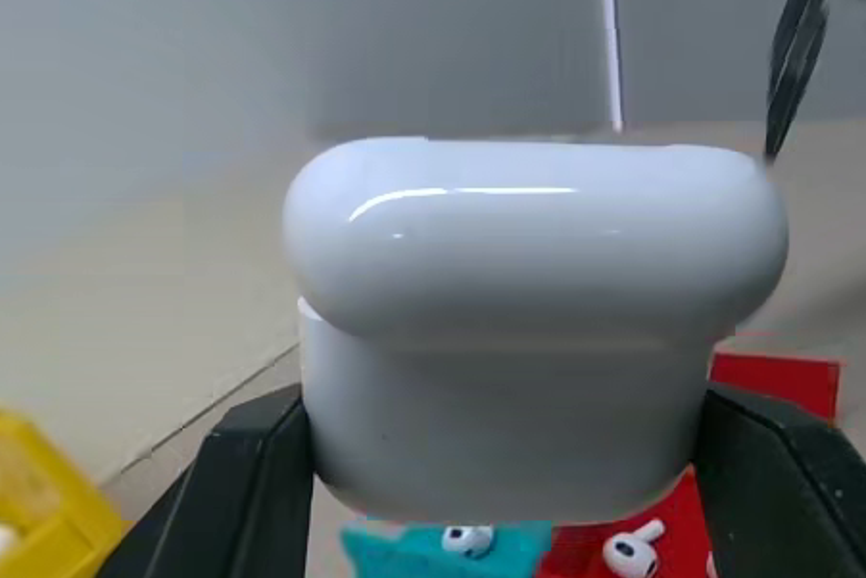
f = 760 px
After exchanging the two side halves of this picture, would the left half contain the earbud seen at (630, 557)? yes
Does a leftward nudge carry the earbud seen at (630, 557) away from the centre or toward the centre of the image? toward the centre
